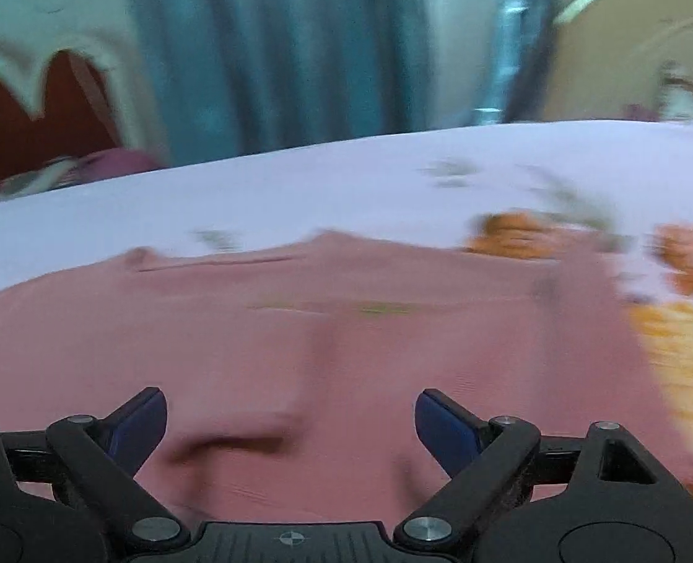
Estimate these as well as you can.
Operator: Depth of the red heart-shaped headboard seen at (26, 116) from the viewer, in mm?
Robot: 1229 mm
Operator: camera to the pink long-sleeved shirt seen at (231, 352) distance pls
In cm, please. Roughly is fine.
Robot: 26 cm
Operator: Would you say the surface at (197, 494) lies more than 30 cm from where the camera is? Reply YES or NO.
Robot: NO
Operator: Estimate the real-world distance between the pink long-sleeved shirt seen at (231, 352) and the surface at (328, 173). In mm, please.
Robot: 246 mm
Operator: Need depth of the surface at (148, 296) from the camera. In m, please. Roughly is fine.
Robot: 0.31 m
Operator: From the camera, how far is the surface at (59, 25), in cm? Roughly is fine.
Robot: 110 cm
